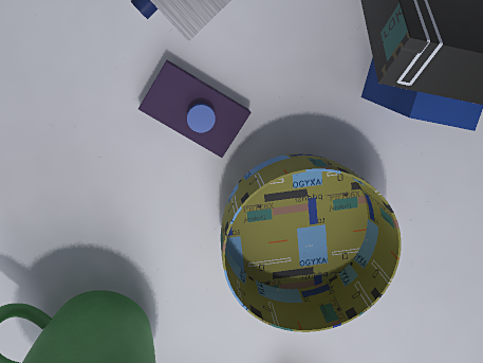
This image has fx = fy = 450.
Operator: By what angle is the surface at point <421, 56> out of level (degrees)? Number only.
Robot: 38
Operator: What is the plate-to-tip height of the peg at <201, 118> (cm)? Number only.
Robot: 0.7
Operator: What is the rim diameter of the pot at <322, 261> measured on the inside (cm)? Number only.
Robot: 11.7
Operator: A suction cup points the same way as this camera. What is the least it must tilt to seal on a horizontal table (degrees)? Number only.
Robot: 21
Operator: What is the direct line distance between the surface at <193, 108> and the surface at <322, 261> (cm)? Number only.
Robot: 16.1
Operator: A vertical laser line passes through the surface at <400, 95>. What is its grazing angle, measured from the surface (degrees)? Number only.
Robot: 0
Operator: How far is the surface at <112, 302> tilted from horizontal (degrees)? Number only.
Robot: 80
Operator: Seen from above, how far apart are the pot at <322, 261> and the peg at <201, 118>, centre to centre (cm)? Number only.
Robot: 11.3
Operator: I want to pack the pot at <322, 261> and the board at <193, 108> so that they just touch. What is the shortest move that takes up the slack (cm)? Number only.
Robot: 2.2
